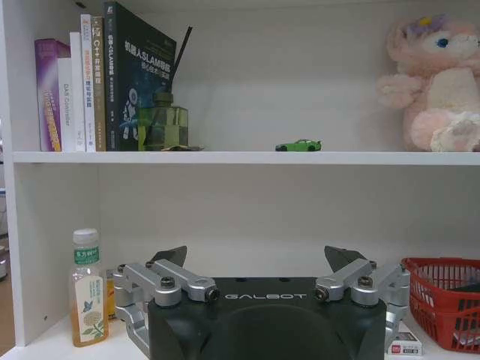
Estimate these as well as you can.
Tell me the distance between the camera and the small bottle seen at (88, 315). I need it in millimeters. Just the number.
521
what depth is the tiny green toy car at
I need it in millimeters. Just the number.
526
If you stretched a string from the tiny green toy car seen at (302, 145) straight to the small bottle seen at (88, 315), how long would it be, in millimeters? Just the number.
485
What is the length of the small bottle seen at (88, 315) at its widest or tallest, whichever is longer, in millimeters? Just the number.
208
